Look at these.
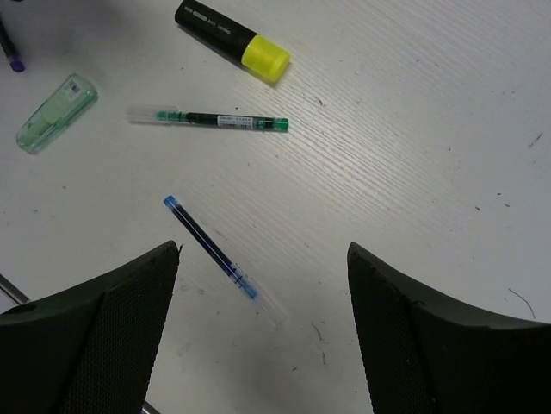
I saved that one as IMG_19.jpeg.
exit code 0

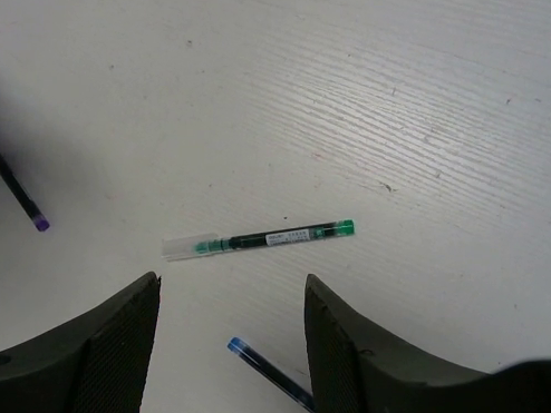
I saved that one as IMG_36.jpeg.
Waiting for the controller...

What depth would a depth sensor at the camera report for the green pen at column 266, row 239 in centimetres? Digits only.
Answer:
29.9
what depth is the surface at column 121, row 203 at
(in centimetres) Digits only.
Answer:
34.0
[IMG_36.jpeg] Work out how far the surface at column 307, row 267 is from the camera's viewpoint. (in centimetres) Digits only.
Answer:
29.9
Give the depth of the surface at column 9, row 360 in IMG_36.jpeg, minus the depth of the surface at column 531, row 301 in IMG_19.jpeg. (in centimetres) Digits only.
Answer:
-18.7
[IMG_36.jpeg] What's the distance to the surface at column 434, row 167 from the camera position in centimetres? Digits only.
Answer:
28.0
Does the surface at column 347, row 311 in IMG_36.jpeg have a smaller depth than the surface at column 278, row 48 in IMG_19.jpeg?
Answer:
Yes.
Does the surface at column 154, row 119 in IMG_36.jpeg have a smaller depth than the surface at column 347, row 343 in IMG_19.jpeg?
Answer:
No.
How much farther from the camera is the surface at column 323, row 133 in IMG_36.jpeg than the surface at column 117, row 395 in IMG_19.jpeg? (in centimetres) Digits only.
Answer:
20.5
